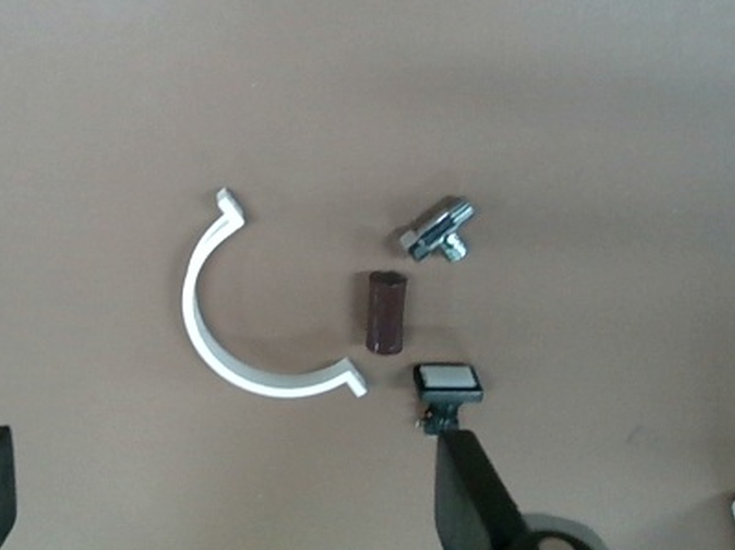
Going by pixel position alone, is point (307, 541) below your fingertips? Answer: Yes.
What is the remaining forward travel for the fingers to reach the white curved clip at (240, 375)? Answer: About 15.9 inches.
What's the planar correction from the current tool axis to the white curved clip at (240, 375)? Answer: 0.5 inches to the left, 4.5 inches down.
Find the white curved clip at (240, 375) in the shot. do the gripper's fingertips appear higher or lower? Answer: Lower.
